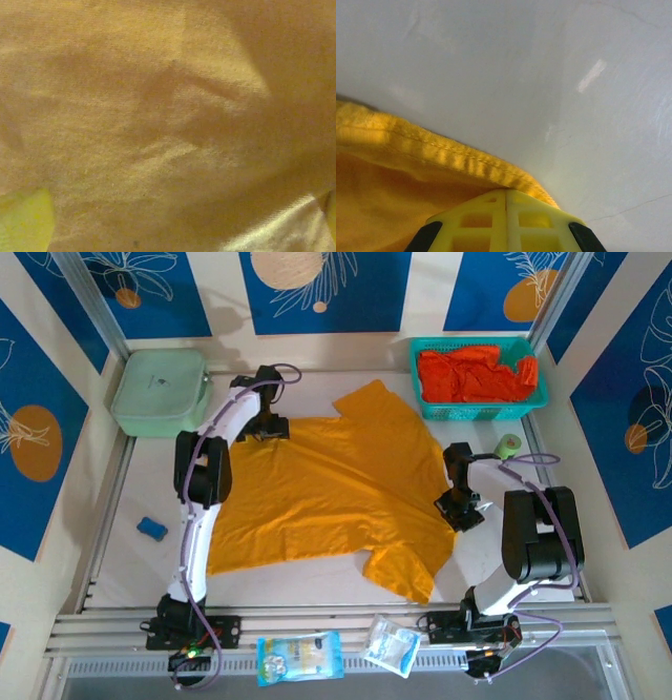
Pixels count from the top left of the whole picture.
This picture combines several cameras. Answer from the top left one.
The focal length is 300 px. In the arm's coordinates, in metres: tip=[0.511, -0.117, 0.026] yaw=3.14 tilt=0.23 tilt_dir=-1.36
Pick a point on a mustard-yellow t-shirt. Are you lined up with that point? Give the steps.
Mustard-yellow t-shirt: pixel (169, 59)
Where the gripper would land: (189, 202)
Offset right in the image: about -0.005 m
Offset up in the image: about 0.045 m
Image right, in the arm's axes = (cos(yaw), sin(yaw)) = (cos(3.14), sin(3.14)) = (-1.000, 0.002)
Image up, in the arm's axes = (-sin(yaw), cos(yaw)) = (-0.002, -1.000)
Move = offset right * image right + offset up * image up = -0.005 * (-1.000, 0.002) + 0.045 * (-0.002, -1.000) = (0.005, -0.045) m
Goal = tip + move = (0.511, -0.117) + (0.005, -0.045) = (0.516, -0.162) m
Distance to move = sqrt(0.005^2 + (-0.045)^2) = 0.045 m
Lined up (within 0.02 m)? 0.045 >= 0.02, so no
